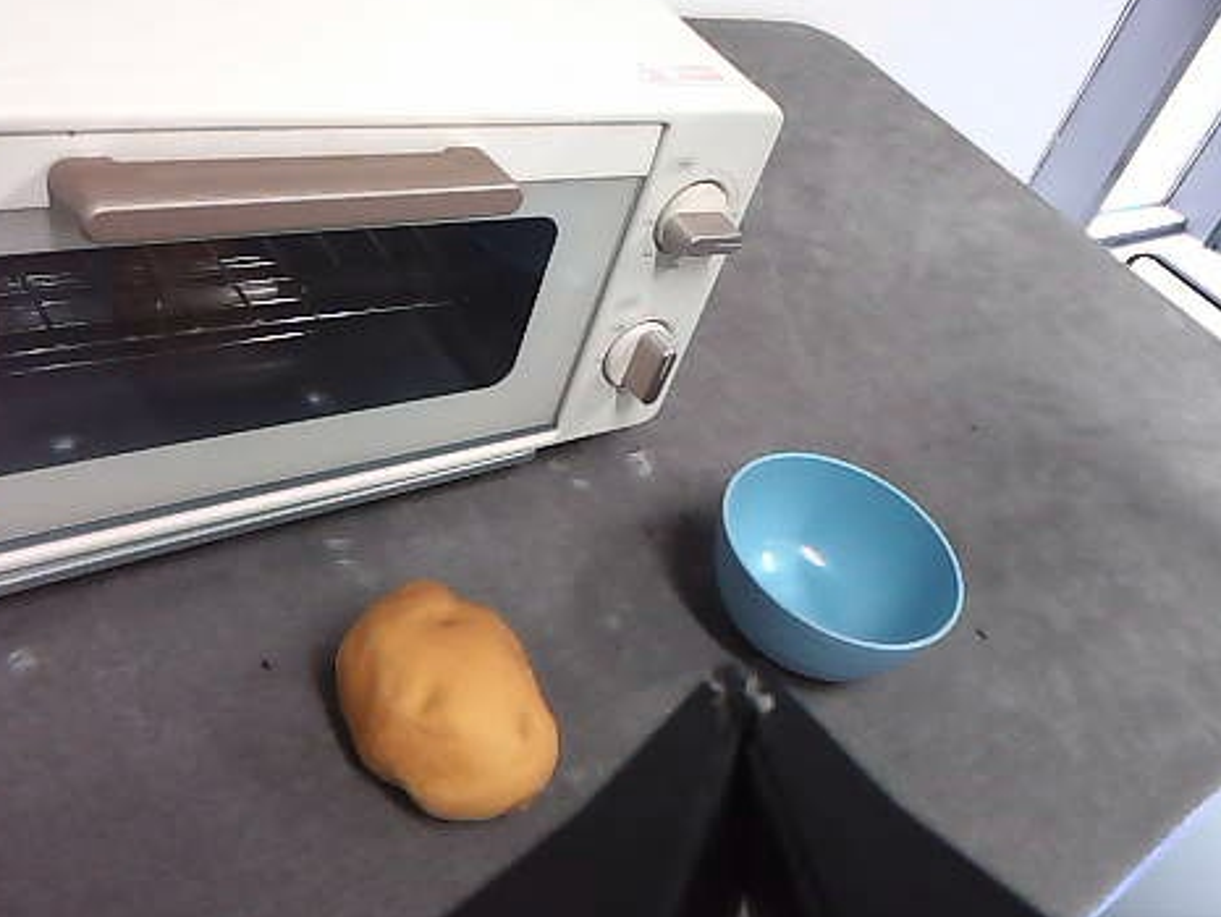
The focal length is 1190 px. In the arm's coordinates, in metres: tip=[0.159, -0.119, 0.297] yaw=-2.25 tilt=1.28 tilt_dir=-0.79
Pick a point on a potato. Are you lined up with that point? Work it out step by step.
Potato: pixel (438, 690)
Spot straight below the gripper: below the image
Offset right in the image ≈ -0.026 m
Offset up in the image ≈ 0.193 m
Image right, in the arm's axes = (cos(yaw), sin(yaw)) = (cos(-2.25), sin(-2.25)) = (-0.628, -0.778)
Image up, in the arm's axes = (-sin(yaw), cos(yaw)) = (0.778, -0.628)
Move = offset right · image right + offset up · image up = -0.026 · (-0.628, -0.778) + 0.193 · (0.778, -0.628) = (0.166, -0.101) m
Target = tip + move = (0.159, -0.119) + (0.166, -0.101) = (0.325, -0.220) m
Length of the move = √(0.166² + (-0.101)²) = 0.194 m
Lined up (within 0.02 m)? 0.194 ≥ 0.02, so no
